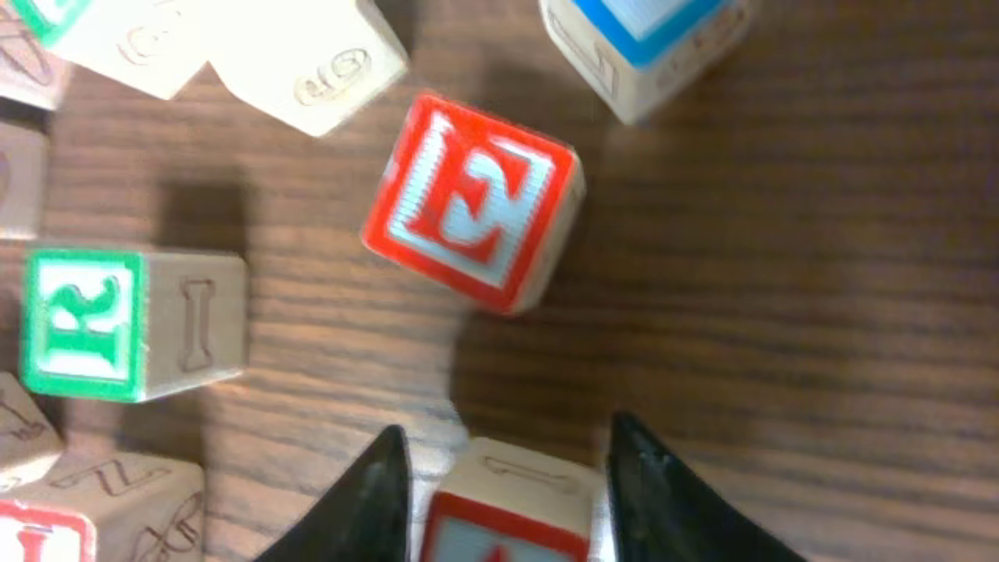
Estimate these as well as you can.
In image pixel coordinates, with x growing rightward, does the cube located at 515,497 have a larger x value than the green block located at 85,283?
Yes

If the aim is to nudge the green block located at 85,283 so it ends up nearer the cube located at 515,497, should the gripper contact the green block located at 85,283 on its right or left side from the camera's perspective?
Left

